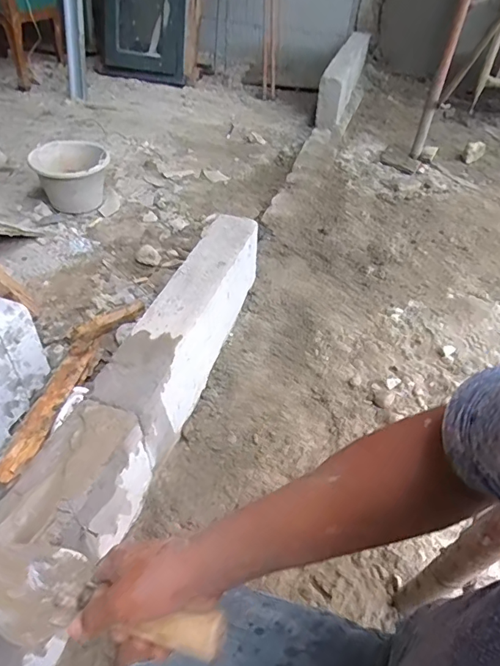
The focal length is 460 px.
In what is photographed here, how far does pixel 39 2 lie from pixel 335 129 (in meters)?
1.600

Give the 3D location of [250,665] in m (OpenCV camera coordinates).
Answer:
(0.000, 0.357, 0.491)

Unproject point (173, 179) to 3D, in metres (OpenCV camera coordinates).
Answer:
(-0.285, -0.570, 1.694)

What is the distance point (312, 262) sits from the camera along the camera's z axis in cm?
139.3

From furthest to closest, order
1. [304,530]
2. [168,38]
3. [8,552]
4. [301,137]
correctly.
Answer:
[168,38], [301,137], [8,552], [304,530]

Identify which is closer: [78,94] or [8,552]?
[8,552]

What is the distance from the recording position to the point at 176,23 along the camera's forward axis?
245.5 cm

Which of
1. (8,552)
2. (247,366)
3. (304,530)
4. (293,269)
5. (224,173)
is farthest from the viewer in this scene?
(224,173)

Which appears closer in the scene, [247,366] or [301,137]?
[247,366]

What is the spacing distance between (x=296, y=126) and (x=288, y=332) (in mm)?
1486

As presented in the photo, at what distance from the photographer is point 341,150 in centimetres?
202.8

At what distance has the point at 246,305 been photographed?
1157mm

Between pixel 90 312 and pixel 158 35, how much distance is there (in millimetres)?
2037

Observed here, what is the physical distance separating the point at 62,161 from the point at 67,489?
1.292 metres

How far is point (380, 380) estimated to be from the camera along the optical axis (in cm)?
108.4

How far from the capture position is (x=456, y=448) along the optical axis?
294 mm

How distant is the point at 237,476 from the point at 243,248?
50.2 centimetres

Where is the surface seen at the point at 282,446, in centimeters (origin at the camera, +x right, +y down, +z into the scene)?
(6.6, 23.2, 93.6)

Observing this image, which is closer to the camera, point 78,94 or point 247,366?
point 247,366

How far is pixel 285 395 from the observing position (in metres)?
1.035

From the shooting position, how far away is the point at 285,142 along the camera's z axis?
2084 mm

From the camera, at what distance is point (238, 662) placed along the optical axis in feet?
1.638

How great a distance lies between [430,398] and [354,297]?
374 millimetres
